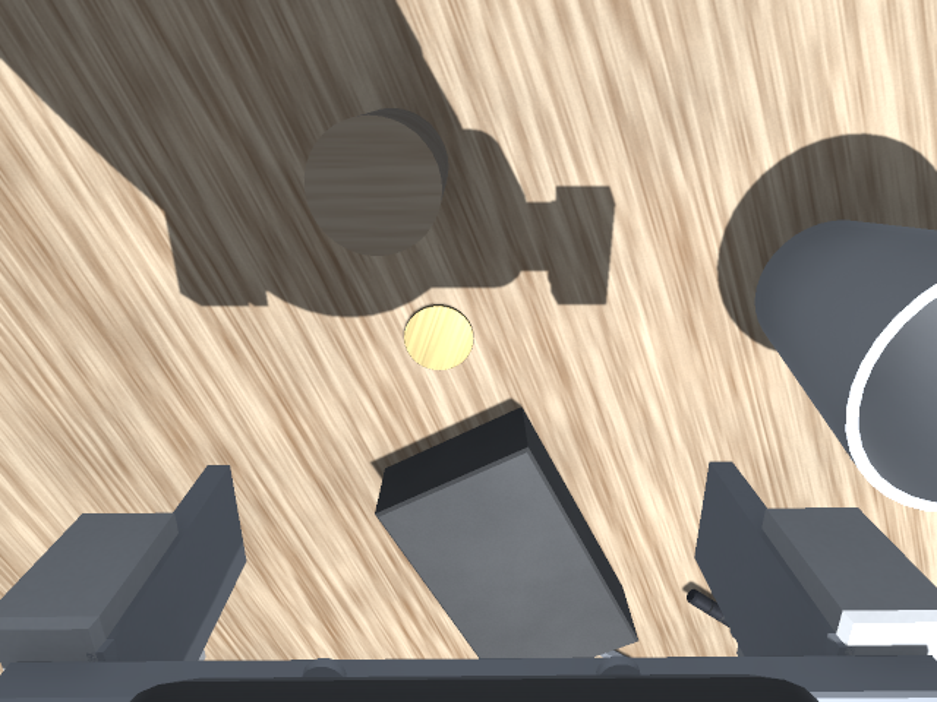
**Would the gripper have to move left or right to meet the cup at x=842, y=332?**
right

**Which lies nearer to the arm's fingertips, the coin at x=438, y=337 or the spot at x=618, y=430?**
the coin at x=438, y=337

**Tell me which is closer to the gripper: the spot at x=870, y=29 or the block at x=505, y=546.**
the block at x=505, y=546

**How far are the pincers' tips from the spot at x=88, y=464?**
about 19.4 cm

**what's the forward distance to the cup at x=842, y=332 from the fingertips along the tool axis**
about 4.1 cm

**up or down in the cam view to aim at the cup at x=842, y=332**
up

